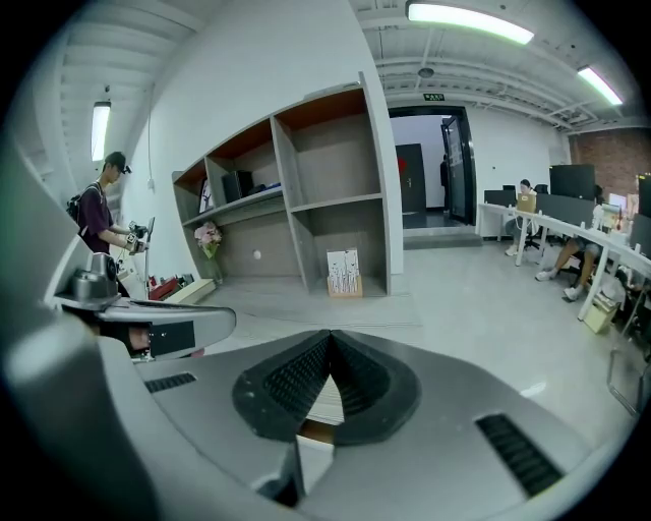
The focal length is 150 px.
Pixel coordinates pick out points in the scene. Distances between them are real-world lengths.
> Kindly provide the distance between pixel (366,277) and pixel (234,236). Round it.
Roughly 25 inches.
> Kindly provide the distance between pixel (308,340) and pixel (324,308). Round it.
Roughly 13 inches.
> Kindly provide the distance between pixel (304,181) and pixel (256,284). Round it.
Roughly 18 inches.
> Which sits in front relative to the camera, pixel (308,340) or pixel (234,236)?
Pixel (308,340).
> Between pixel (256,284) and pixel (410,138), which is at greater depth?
Pixel (410,138).
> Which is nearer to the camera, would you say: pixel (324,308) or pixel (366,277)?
Pixel (324,308).
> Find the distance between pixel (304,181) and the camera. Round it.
Roughly 19 inches.
